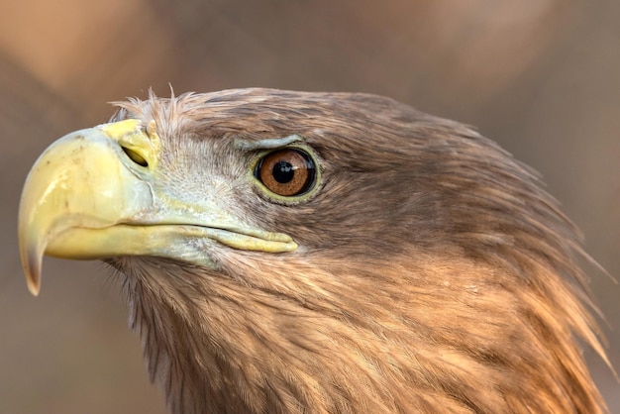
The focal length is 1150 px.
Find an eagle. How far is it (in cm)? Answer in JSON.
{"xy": [323, 255], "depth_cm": 30.3}
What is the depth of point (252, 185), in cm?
30.6
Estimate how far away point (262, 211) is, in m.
0.303
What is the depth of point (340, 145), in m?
0.308
